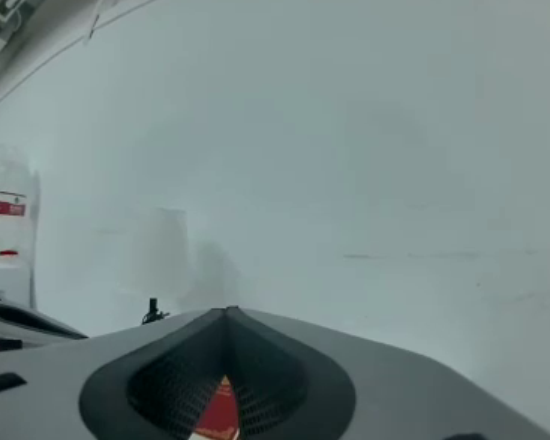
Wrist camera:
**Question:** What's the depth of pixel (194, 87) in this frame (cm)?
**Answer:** 58.7 cm

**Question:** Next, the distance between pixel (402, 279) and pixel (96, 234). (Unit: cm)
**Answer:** 85.1 cm

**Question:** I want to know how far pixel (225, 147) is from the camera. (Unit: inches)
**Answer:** 21.6 in

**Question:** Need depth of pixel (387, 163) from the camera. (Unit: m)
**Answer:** 0.471 m

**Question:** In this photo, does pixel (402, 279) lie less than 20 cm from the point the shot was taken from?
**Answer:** nope

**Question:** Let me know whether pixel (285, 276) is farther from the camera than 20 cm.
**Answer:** yep

